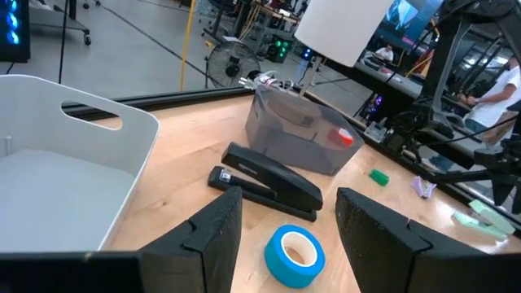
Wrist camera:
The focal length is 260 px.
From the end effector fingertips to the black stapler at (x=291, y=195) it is 24.2 centimetres.
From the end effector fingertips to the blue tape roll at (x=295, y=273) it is 18.0 centimetres.
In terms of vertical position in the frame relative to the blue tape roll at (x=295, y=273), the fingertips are further up.
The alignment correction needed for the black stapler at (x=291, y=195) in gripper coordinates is 2.7 centimetres right and 12.0 centimetres down.
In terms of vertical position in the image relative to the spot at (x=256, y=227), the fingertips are further up.
